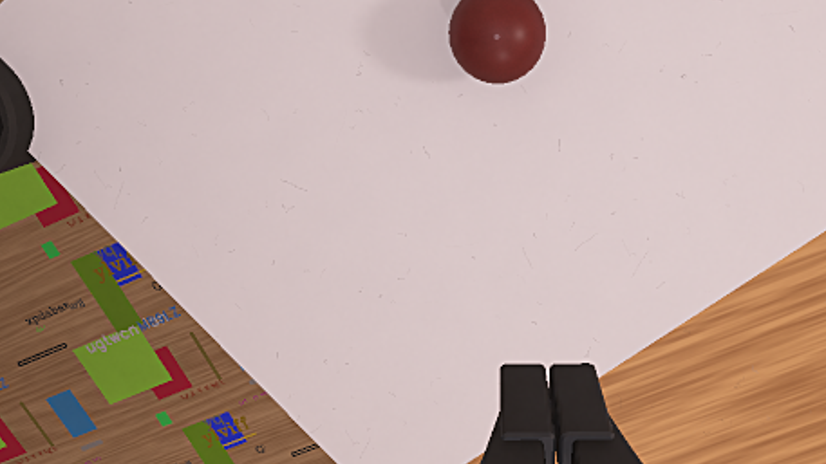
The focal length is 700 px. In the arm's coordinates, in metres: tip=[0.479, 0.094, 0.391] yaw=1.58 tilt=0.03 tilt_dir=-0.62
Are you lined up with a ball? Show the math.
Ball: at (497, 33)
Where the gripper would land: (518, 119)
Gap right in the image ≈ -0.012 m
Gap up in the image ≈ 0.056 m
Image right, in the arm's axes = (cos(yaw), sin(yaw)) = (cos(1.58), sin(1.58)) = (-0.009, 1.000)
Image up, in the arm's axes = (-sin(yaw), cos(yaw)) = (-1.000, -0.009)
Move = gap right × image right + gap up × image up = -0.012 × (-0.009, 1.000) + 0.056 × (-1.000, -0.009) = (-0.056, -0.013) m
New position = tip + move = (0.479, 0.094) + (-0.056, -0.013) = (0.423, 0.081) m
Length of the move = √((-0.056)² + (-0.013)²) = 0.057 m
Lined up (within 0.02 m)? 0.057 ≥ 0.02, so no
